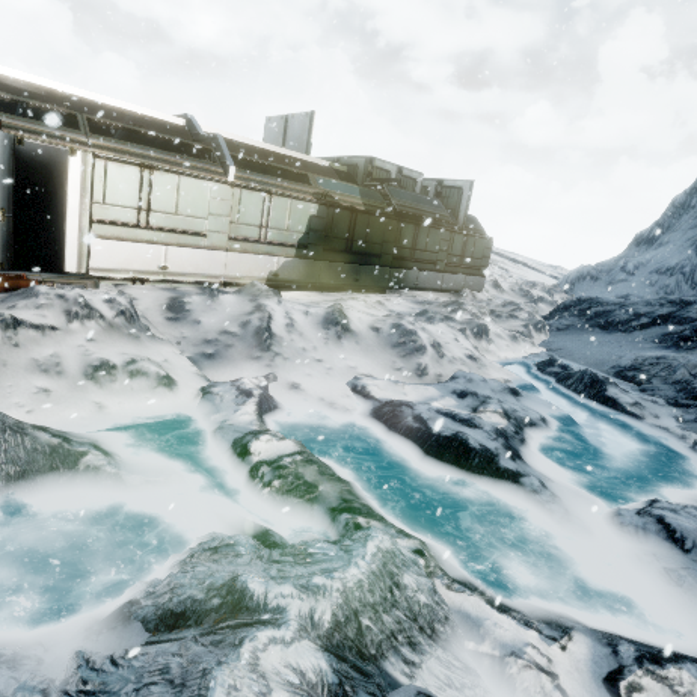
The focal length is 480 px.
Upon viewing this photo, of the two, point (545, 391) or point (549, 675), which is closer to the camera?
point (549, 675)

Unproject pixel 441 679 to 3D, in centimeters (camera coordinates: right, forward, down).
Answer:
(61, 337, 221)

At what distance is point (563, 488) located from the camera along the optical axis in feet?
22.0

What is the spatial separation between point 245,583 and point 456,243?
19.5 meters

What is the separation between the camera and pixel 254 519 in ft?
16.1

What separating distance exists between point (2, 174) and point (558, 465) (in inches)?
447

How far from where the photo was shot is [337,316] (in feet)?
37.0

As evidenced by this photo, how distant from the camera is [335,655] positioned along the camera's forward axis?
3058 millimetres

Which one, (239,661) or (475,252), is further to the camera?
(475,252)

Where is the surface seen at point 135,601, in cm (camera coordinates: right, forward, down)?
(-155, 344, 182)

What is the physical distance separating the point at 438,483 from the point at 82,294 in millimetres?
6422

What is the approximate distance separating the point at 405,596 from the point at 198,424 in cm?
407

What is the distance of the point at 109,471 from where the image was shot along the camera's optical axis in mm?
5023

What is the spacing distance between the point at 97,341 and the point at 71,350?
21.9 inches

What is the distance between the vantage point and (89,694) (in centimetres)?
268

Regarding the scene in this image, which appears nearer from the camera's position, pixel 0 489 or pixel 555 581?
pixel 0 489

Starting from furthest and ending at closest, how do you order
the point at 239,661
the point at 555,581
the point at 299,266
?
1. the point at 299,266
2. the point at 555,581
3. the point at 239,661

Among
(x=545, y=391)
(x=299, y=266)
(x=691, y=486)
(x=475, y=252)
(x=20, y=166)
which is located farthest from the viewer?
(x=475, y=252)

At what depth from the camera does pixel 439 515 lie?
600cm

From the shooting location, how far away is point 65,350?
6900 millimetres

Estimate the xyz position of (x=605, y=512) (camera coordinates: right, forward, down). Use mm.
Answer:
(3168, 6349, 2025)

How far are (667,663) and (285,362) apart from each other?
6802 millimetres

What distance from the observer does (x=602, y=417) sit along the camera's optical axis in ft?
35.7
